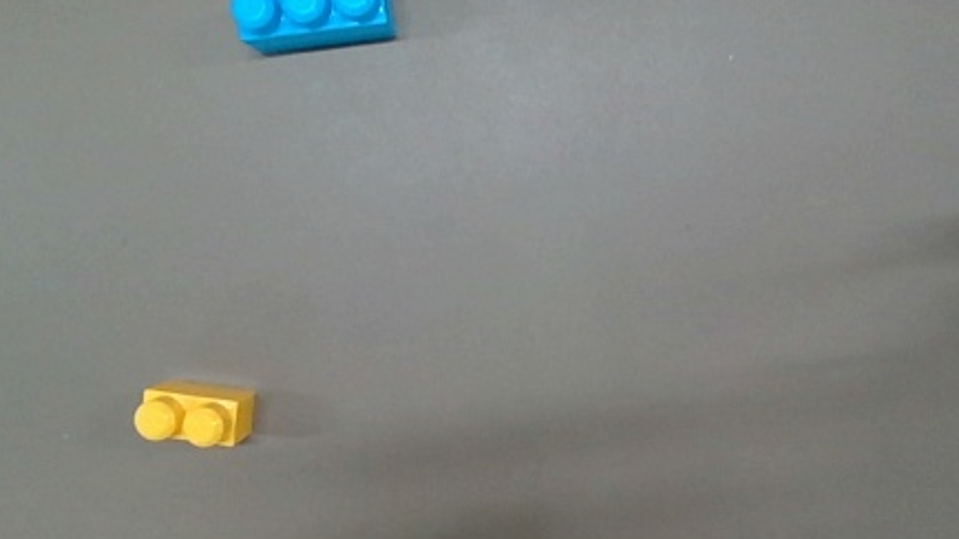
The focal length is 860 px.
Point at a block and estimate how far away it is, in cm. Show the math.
Location: (306, 14)
Edges: (238, 22), (389, 3)
Apparent size = sqrt((389 - 238)^2 + (22 - 3)^2) = 152 px
Physical size: about 9.4 cm
Depth = focal length * physical size / apparent size = 860 * 9.4 / 152 = 53.2 cm
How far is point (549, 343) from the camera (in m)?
0.599
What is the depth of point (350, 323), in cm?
59.7
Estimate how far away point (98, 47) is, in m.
0.578
